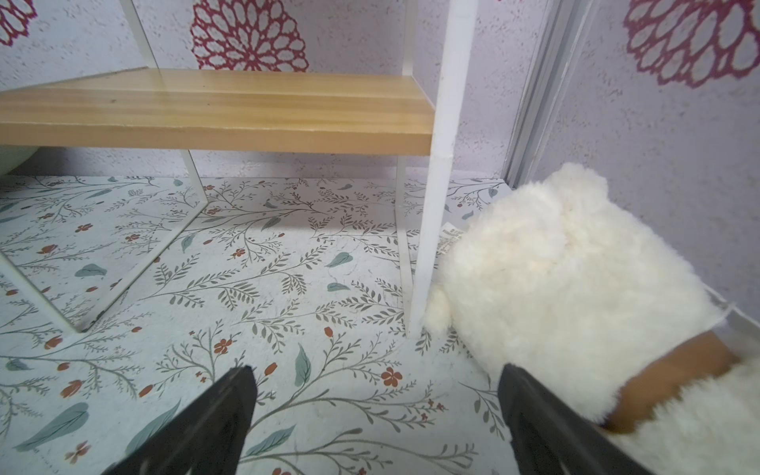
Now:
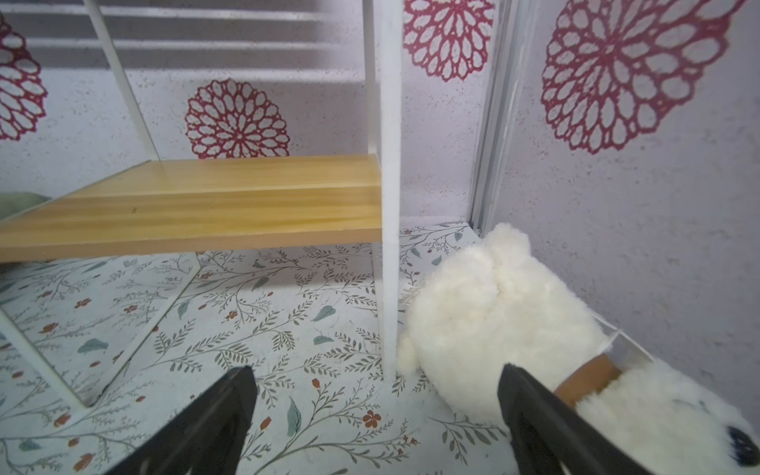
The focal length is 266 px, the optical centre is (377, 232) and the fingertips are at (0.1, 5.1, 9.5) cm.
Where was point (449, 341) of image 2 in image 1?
[498, 296]
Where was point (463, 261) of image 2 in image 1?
[523, 202]
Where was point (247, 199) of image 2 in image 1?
[254, 100]
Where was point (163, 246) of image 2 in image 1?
[141, 136]
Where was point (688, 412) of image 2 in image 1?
out of view
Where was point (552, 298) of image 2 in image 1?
[644, 254]
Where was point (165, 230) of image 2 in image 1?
[149, 119]
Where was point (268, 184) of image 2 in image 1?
[282, 90]
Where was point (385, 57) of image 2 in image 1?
out of view
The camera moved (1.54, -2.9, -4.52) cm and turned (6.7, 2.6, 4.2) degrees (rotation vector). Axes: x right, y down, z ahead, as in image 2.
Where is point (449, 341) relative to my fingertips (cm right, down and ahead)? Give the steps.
In image 1: (498, 296)
Lens distortion: small
With the camera's turn undone = (498, 296) rotated by (-6.7, -2.6, -4.2) degrees = (493, 319)
Parallax in x = 493 − 449 = 44 px
Pixels from centre = 493 − 377 = 116 px
Depth = (focal length × move right − pixels from centre × move ahead) / parallax = (266 × 1.54 − 116 × (-4.52)) / 44 = (409.64 − (-524.32)) / 44 = 933.96 / 44 = 21.2 cm
Right of the camera ≈ 5.8 cm
Down from the camera ≈ 8.1 cm
Offset = (right, down, depth) − fingertips = (5.8, 8.1, 21.2) − (0.1, 5.1, 9.5) = (5.7, 3.0, 11.7) cm
Between the fingers? no
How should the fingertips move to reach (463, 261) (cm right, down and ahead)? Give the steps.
In image 1: (523, 202)
Lens distortion: small
With the camera's turn undone = (523, 202) rotated by (-6.7, -2.6, -4.2) degrees = (505, 224)
Parallax in x = 505 − 463 = 42 px
Pixels from centre = 505 − 377 = 128 px
Depth = (focal length × move right − pixels from centre × move ahead) / parallax = (266 × 1.54 − 128 × (-4.52)) / 42 = (409.64 − (-578.56)) / 42 = 988.2 / 42 = 23.5 cm
Right of the camera ≈ 7.7 cm
Down from the camera ≈ 2.4 cm
Offset = (right, down, depth) − fingertips = (7.7, 2.4, 23.5) − (0.1, 5.1, 9.5) = (7.6, -2.7, 14.0) cm
Between the fingers? no
